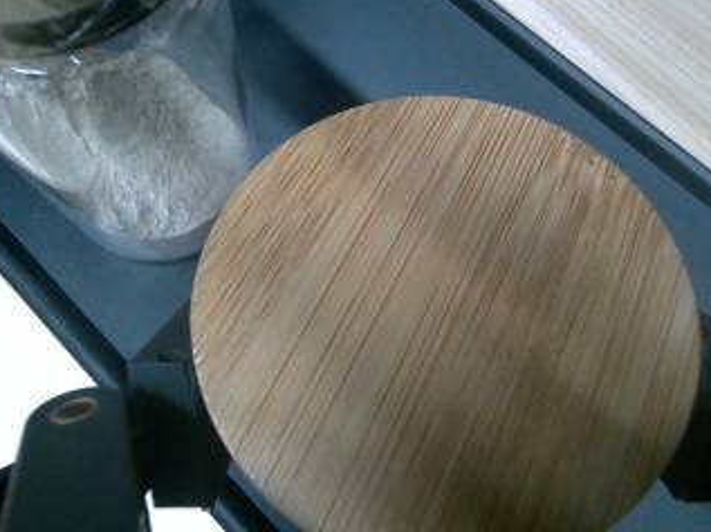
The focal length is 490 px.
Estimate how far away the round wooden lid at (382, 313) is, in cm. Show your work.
Actual size ≈ 6.3 cm
Edges: (194, 313), (696, 313)
Size in the image = 696 - 194 = 502 px
Depth = focal length × actual size / size in the image = 490 × 6.3 / 502 = 6.1 cm
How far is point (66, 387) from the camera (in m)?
0.153
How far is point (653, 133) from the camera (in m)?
0.187
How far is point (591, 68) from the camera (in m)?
0.215
